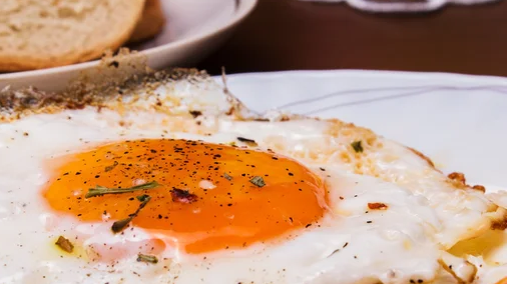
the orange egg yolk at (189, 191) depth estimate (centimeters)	13.9
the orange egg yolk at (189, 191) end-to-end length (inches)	1.6
